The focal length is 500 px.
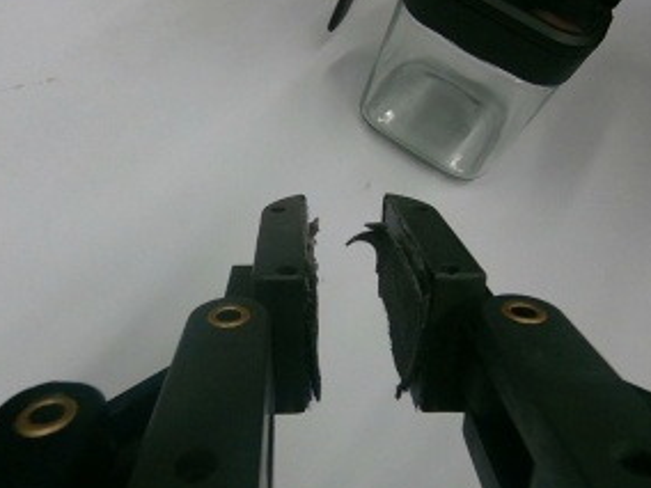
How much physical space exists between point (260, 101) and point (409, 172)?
81 millimetres

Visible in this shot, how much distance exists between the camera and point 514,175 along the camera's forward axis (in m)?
0.258

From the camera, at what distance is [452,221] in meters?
0.235

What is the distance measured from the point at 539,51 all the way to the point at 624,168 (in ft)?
0.469

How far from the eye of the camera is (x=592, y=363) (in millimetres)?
66

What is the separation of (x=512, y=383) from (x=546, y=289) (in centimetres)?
18.0

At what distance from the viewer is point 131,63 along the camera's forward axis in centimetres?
23.7

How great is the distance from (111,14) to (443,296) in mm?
245

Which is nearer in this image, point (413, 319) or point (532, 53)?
point (413, 319)

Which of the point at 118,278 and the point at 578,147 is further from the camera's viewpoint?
the point at 578,147

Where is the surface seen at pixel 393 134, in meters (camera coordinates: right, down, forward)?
(0.033, -0.053, 0.241)

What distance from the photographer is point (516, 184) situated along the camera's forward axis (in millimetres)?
255

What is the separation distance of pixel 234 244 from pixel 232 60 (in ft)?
0.349

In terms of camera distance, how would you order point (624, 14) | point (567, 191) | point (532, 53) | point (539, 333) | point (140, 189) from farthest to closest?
point (624, 14), point (567, 191), point (140, 189), point (532, 53), point (539, 333)

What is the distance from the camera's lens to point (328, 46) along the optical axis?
0.272 meters

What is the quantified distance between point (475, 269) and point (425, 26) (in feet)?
0.437

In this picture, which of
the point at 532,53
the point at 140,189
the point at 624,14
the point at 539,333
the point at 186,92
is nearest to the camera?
the point at 539,333

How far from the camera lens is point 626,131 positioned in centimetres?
29.5

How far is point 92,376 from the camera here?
167 millimetres

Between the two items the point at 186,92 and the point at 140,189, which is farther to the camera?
the point at 186,92

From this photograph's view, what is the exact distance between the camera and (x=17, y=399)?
2.37 inches

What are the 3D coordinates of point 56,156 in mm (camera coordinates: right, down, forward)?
(-113, -37, 204)

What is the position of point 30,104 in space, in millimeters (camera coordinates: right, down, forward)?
(-130, -62, 213)
